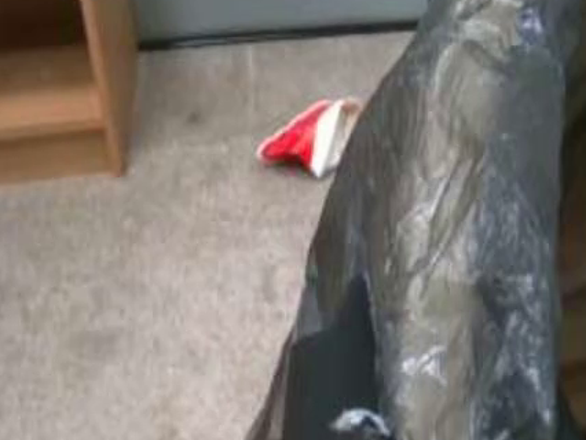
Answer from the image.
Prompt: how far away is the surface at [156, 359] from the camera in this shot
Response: 0.686 meters

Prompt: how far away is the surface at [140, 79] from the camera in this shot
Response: 1.101 meters

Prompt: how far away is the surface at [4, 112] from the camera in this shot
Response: 0.904 meters

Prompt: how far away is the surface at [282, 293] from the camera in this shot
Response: 0.744 meters

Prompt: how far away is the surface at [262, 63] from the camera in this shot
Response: 1.127 meters

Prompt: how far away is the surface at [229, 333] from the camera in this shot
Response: 0.707 meters

